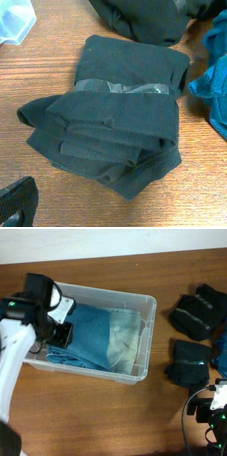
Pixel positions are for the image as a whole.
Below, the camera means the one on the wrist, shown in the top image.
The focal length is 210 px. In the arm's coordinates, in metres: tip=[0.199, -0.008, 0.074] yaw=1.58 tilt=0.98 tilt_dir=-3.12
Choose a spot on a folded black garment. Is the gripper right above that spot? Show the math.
Folded black garment: pixel (116, 126)
Where the gripper would land: (136, 209)
Offset right in the picture ≈ -0.016 m
Offset up in the picture ≈ 0.054 m
Picture right, in the arm's axes = (cos(yaw), sin(yaw)) = (cos(1.58), sin(1.58)) = (-0.009, 1.000)
Picture up, in the arm's axes = (-sin(yaw), cos(yaw)) = (-1.000, -0.009)
Move = offset right × picture right + offset up × picture up = -0.016 × (-0.009, 1.000) + 0.054 × (-1.000, -0.009) = (-0.054, -0.016) m
Goal = tip + move = (0.199, -0.008) + (-0.054, -0.016) = (0.145, -0.024) m
Length of the move = √((-0.054)² + (-0.016)²) = 0.056 m
Lined up (within 0.02 m)? 0.056 ≥ 0.02, so no
